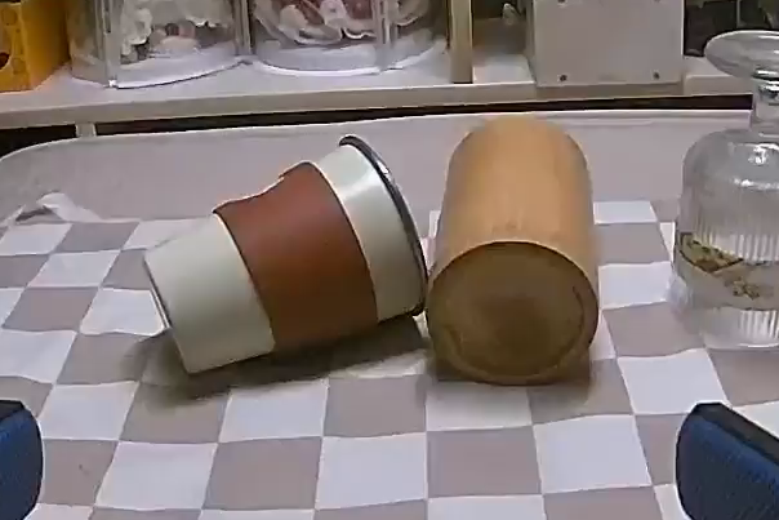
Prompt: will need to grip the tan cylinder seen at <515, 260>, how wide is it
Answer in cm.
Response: 6.2cm

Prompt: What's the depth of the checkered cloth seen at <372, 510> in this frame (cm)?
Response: 31.8cm

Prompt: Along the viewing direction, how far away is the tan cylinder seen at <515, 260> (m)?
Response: 0.357m

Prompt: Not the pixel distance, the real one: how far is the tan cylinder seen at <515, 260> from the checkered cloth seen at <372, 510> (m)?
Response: 0.107m

